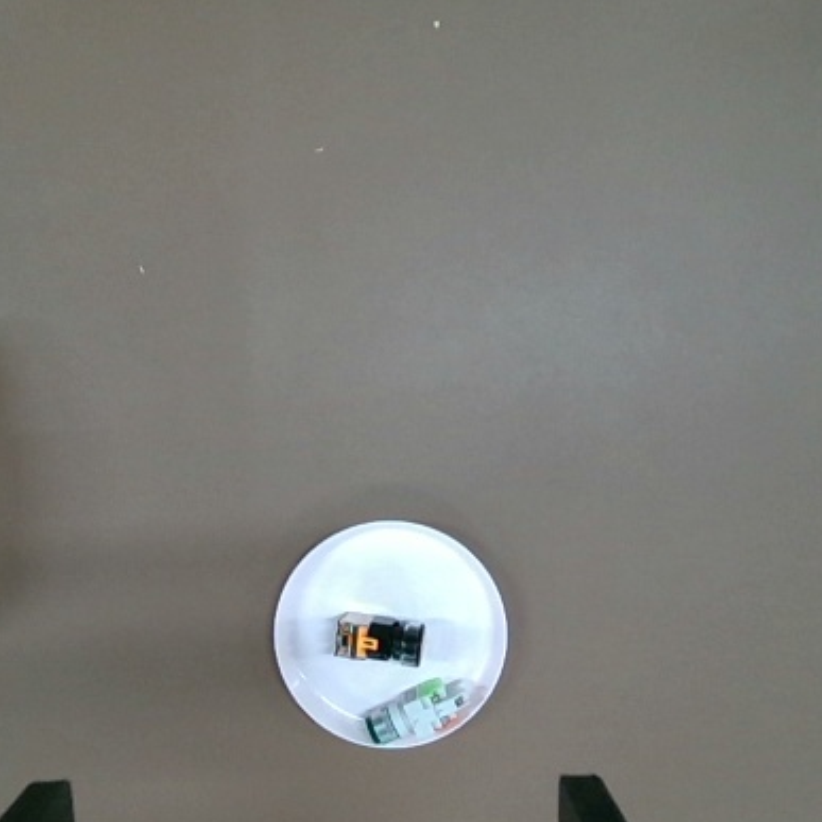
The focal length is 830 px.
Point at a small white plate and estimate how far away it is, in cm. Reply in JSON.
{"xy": [400, 570], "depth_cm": 66.0}
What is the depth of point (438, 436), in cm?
65.1
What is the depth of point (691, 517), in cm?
65.1
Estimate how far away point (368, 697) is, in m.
0.668
